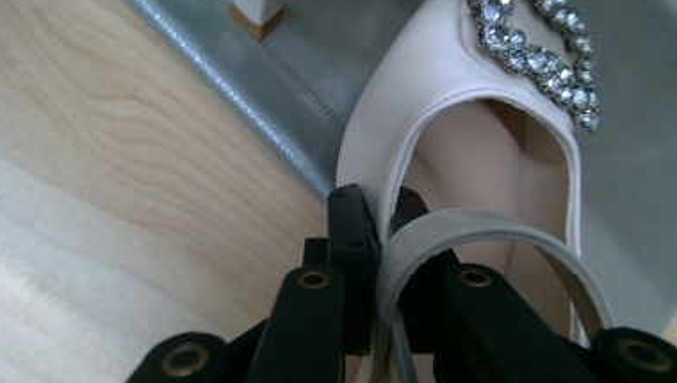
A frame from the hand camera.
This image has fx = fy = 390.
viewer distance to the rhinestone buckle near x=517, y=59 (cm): 11
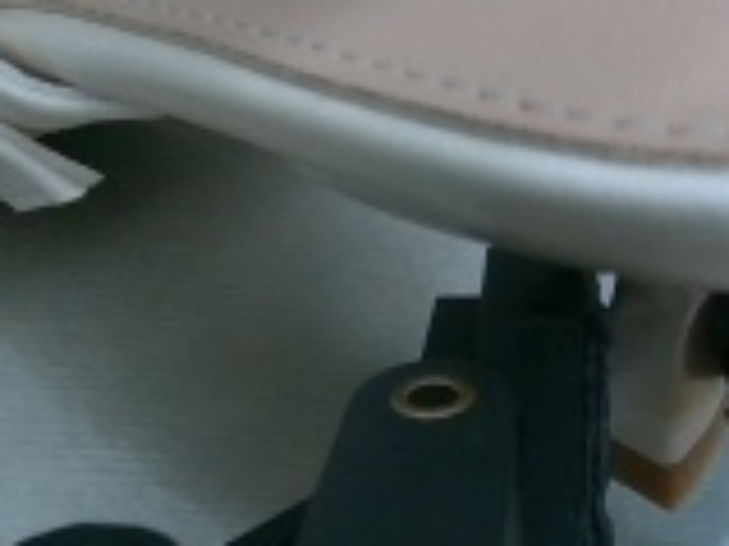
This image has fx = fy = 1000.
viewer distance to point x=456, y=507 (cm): 7
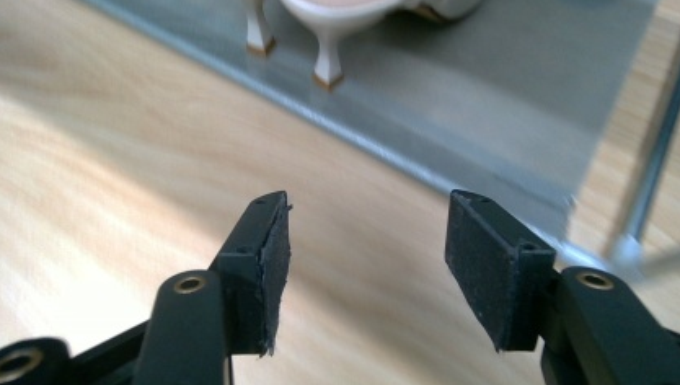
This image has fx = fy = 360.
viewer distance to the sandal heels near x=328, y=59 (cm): 22
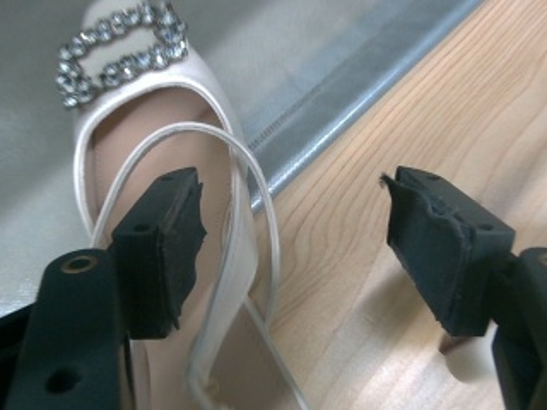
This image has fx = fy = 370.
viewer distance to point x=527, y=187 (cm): 19
